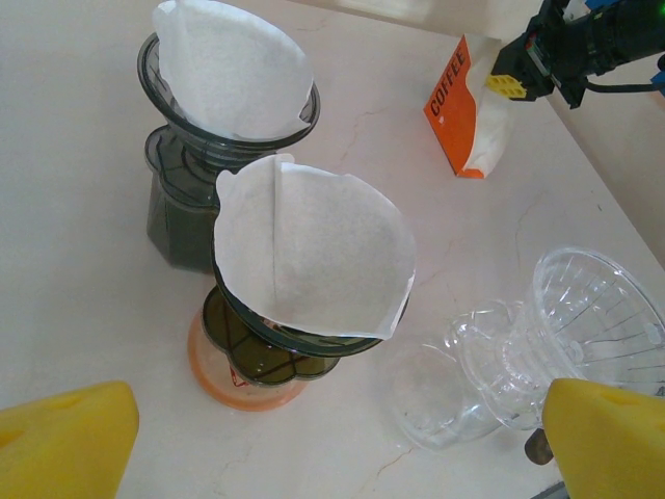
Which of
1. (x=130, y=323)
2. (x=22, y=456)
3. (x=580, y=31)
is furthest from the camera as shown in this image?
(x=580, y=31)

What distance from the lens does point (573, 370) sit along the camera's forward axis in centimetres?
21.9

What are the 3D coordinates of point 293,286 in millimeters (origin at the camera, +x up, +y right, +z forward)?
(-23, -25, 255)

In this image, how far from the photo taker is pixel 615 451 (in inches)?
2.81

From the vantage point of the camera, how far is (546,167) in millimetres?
661

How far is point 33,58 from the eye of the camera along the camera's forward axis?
39.7cm

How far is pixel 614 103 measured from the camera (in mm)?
748

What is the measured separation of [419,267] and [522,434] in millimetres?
191

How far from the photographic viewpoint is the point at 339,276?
242mm

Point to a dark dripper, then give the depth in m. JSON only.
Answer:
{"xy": [282, 359], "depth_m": 0.246}

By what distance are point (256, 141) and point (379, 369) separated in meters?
0.242

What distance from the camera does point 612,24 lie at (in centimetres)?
36.4

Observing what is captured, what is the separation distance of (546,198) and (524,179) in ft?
0.141

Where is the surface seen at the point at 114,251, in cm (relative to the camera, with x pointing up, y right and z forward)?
(-0.2, -18.0, 33.4)

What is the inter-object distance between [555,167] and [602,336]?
0.486 metres

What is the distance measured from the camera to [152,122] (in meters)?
0.412

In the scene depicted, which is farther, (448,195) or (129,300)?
(448,195)

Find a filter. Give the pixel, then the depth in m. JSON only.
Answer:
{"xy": [323, 261], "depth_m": 0.244}

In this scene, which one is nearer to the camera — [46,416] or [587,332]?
[46,416]
